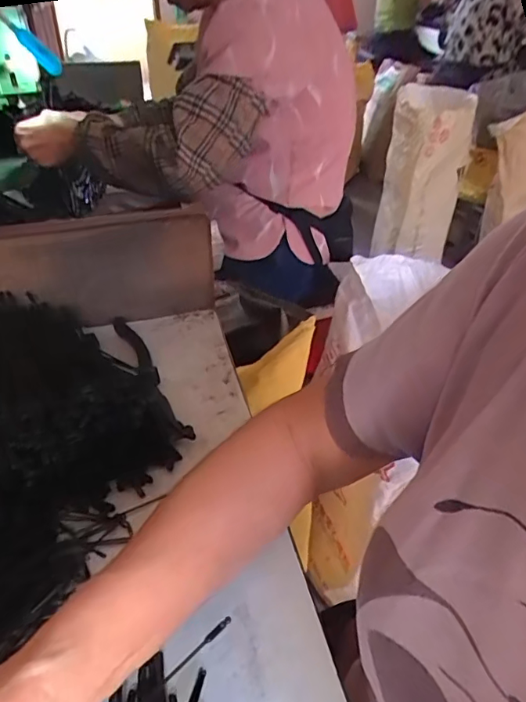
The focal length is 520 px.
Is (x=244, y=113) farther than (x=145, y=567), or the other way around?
(x=244, y=113)

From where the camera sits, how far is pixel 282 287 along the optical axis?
3.082 ft

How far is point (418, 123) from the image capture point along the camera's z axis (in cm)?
153.6

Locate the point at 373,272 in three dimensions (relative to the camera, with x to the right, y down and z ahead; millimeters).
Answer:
(200, -142, 944)

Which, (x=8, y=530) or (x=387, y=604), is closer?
(x=387, y=604)

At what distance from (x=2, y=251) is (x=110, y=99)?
86.3 cm

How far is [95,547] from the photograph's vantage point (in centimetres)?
36.2

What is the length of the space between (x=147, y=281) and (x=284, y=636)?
0.368 metres

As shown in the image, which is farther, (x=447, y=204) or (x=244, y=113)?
(x=447, y=204)

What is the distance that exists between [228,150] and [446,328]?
582 millimetres

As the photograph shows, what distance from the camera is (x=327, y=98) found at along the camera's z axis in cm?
80.5

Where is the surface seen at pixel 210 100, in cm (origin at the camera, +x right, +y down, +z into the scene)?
(-7.1, -33.9, 70.9)

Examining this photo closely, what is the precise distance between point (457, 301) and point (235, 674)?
0.241m

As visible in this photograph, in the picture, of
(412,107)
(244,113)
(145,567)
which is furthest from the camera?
(412,107)

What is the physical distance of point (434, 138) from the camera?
1546 millimetres

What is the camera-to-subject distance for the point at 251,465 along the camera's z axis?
0.320 meters

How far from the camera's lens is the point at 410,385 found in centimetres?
27.9

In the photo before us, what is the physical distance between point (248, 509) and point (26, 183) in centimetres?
77.4

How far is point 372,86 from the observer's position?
2504mm

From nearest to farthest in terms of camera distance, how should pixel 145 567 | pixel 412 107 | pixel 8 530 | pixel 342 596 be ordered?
pixel 145 567 < pixel 8 530 < pixel 342 596 < pixel 412 107

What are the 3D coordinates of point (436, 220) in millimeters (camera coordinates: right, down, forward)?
(567, -426, 1710)

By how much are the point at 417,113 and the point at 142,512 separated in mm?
1502

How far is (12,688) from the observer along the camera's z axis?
207 mm
